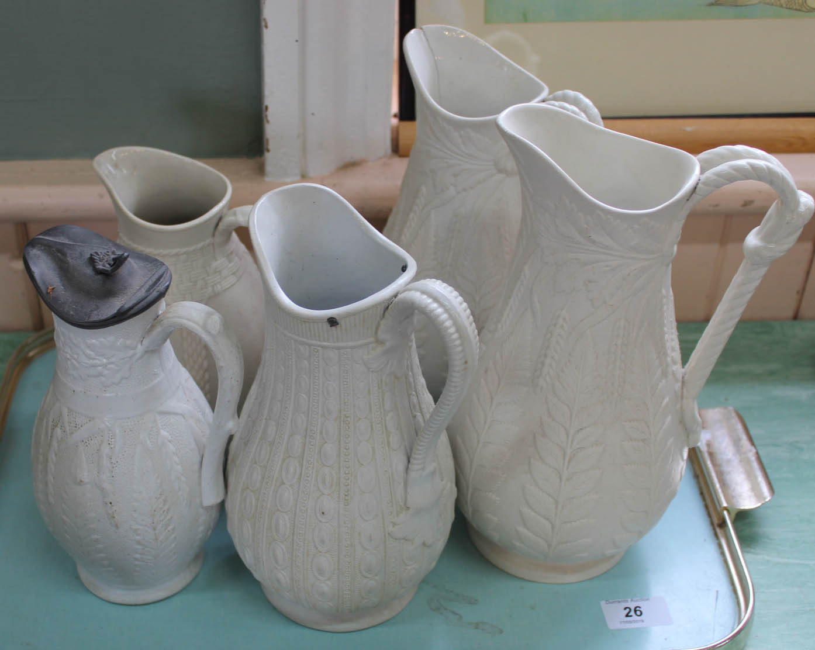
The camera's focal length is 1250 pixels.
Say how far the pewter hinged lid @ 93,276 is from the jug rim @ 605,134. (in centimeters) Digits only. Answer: 27.7
